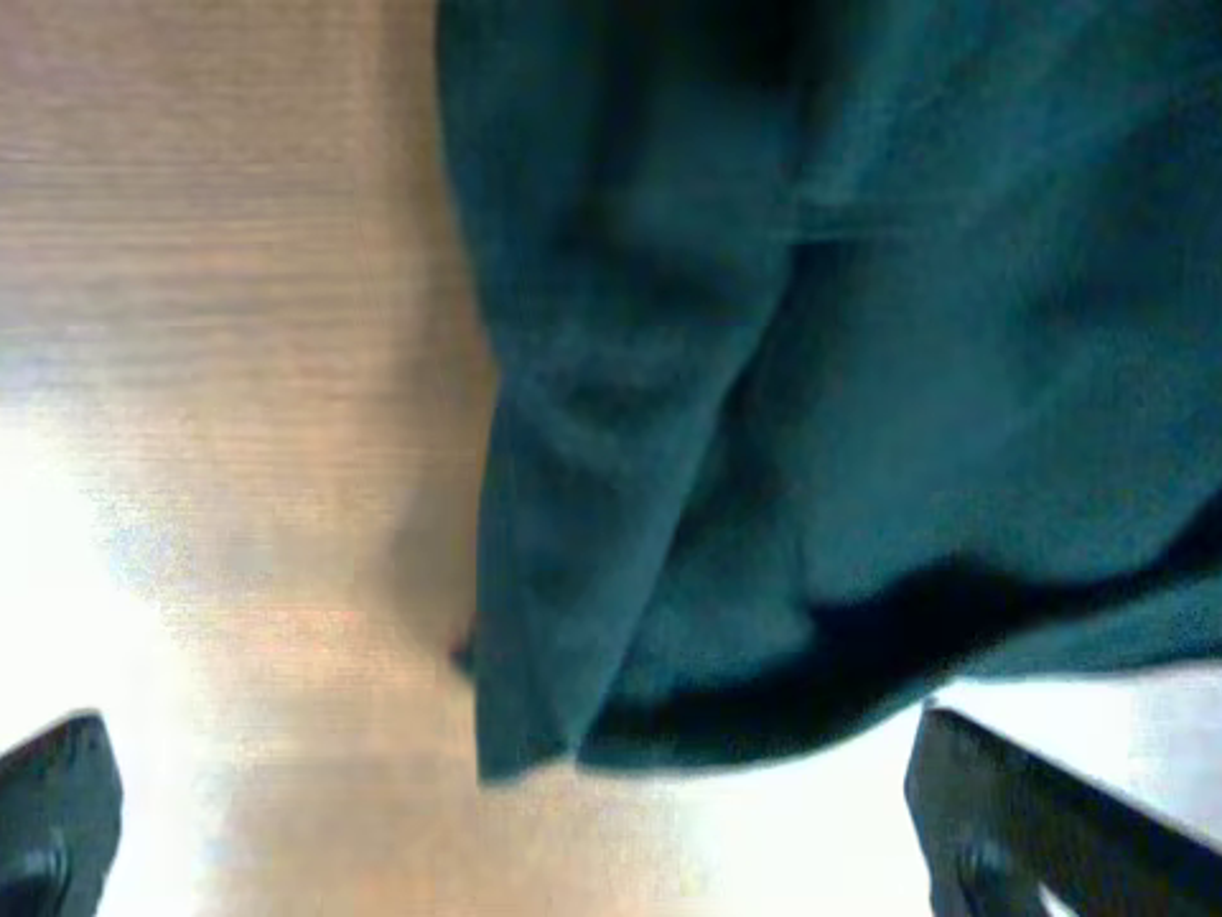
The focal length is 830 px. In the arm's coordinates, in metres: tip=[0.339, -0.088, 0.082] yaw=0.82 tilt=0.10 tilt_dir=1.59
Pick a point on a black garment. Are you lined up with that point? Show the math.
Black garment: pixel (899, 243)
Where the gripper would land: (488, 473)
Offset right in the picture ≈ 0.077 m
Offset up in the picture ≈ 0.048 m
Picture right, in the arm's axes = (cos(yaw), sin(yaw)) = (cos(0.82), sin(0.82)) = (0.682, 0.731)
Picture up, in the arm's axes = (-sin(yaw), cos(yaw)) = (-0.731, 0.682)
Move = offset right · picture right + offset up · picture up = 0.077 · (0.682, 0.731) + 0.048 · (-0.731, 0.682) = (0.017, 0.089) m
New position = tip + move = (0.339, -0.088) + (0.017, 0.089) = (0.356, 0.001) m
Length of the move = √(0.017² + 0.089²) = 0.091 m
Lined up (within 0.02 m)? 0.091 ≥ 0.02, so no
